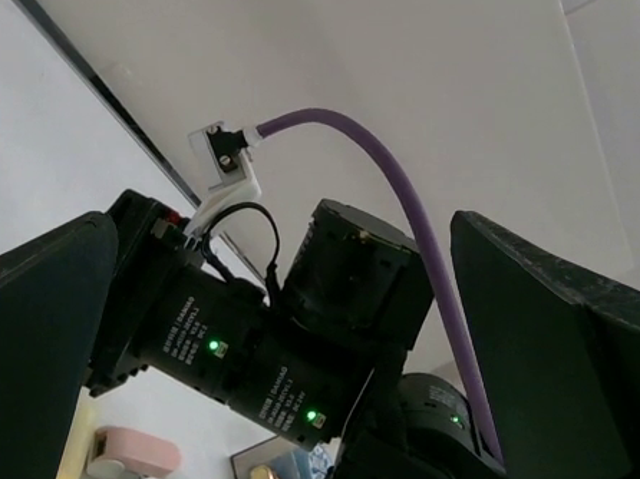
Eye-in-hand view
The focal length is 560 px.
To center on the pink highlighter at 125,455, the arm must translate left.
The pink highlighter at 125,455 is at a depth of 38.9 cm.
